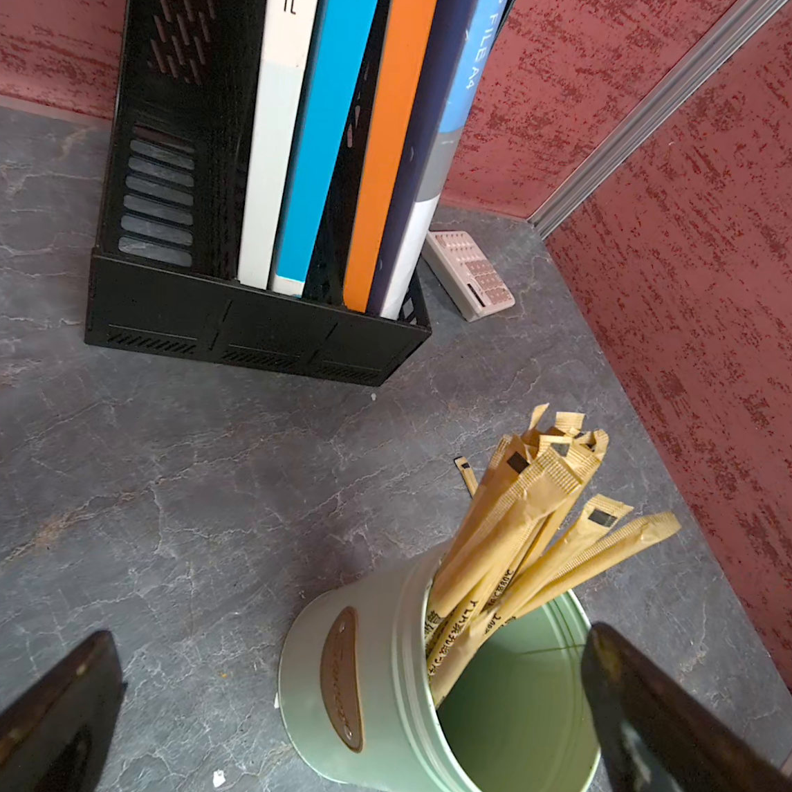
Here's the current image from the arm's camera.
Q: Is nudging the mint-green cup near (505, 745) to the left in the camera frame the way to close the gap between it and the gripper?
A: yes
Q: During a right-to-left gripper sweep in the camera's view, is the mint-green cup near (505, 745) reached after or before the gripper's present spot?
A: before
